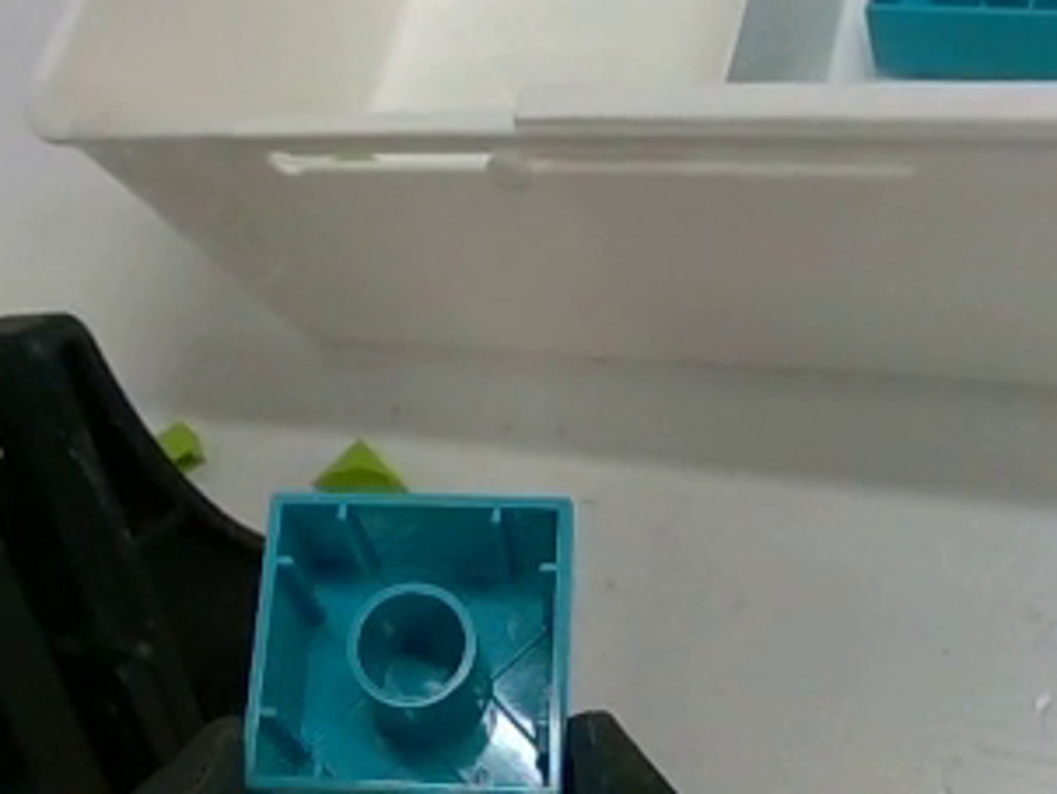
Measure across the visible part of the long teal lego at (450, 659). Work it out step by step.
Physical size: about 3.1 cm
Edges: (256, 651), (564, 665)
Apparent size = sqrt((564 - 256)^2 + (665 - 651)^2) = 308 px
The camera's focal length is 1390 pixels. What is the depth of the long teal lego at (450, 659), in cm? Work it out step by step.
Distance from the camera = focal length * physical size / apparent size = 1390 * 3.1 / 308 = 14.0 cm
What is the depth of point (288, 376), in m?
0.346
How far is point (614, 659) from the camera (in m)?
0.285
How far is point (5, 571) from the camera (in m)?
0.191
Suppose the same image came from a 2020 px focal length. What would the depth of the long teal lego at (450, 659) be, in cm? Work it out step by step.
Distance from the camera = focal length * physical size / apparent size = 2020 * 3.1 / 308 = 20.3 cm
